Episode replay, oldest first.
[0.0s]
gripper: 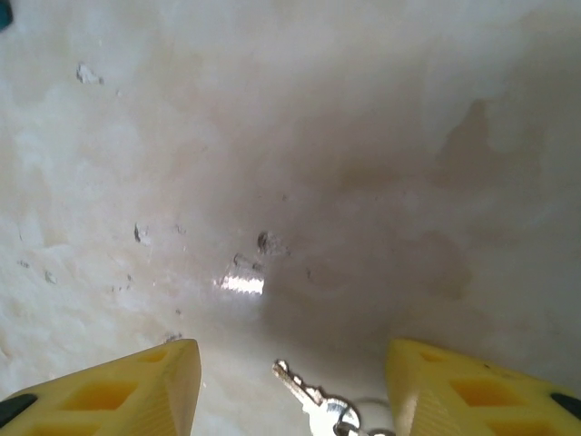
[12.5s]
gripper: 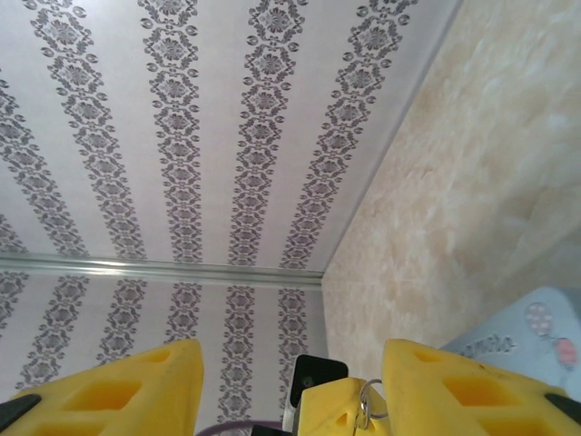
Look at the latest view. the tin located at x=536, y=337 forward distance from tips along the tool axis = 7.1 centimeters.
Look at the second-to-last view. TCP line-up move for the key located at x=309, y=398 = Right by 0.5 centimeters, down by 2.0 centimeters.
